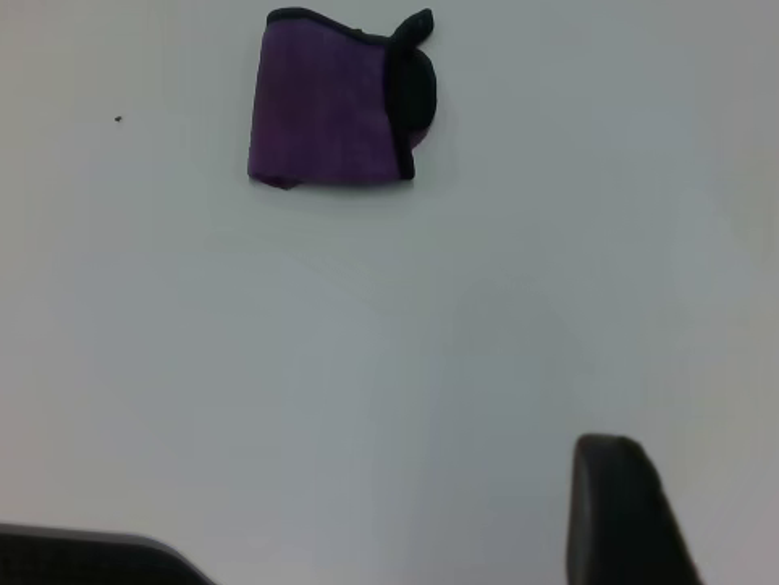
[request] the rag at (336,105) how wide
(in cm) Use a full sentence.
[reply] For the rag at (336,105), the width is 11.4 cm.
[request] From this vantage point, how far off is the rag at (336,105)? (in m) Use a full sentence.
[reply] From the lens, the rag at (336,105) is about 0.576 m away.
